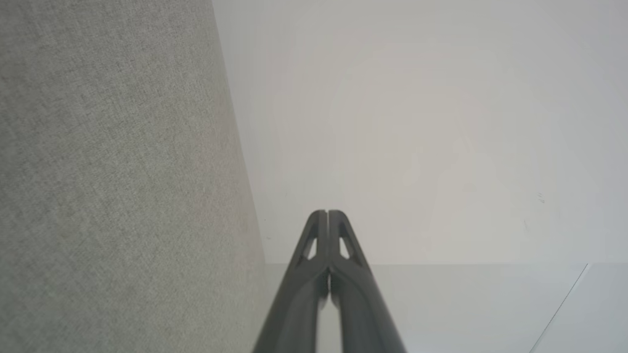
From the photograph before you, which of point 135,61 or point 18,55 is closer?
point 18,55

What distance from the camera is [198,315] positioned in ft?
0.890

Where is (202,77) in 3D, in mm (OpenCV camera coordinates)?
(-107, -96, 295)

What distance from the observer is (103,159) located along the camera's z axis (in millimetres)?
175

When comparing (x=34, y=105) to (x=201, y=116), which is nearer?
(x=34, y=105)

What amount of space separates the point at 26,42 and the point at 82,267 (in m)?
0.110

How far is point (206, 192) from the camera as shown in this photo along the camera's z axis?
29.3 centimetres

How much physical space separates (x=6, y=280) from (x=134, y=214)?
75 millimetres

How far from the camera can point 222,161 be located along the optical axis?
33.2 cm

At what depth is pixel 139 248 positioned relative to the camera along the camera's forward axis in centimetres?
20.3

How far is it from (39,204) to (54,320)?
0.184 feet

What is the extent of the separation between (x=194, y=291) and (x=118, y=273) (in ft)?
0.297

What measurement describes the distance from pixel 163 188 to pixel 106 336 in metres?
0.097

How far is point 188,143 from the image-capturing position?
265 mm

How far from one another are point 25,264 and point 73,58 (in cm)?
10.1

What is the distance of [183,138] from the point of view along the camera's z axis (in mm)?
257

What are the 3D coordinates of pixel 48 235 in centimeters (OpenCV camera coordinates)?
(-12.3, 2.8, 14.5)

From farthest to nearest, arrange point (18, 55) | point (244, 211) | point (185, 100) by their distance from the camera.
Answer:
point (244, 211), point (185, 100), point (18, 55)

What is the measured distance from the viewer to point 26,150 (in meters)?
0.135

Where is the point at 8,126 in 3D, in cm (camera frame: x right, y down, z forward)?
(-12.6, -2.1, 12.7)

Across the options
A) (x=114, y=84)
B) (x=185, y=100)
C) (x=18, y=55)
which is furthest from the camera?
(x=185, y=100)

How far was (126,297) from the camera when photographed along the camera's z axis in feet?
0.627

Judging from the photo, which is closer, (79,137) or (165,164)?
(79,137)
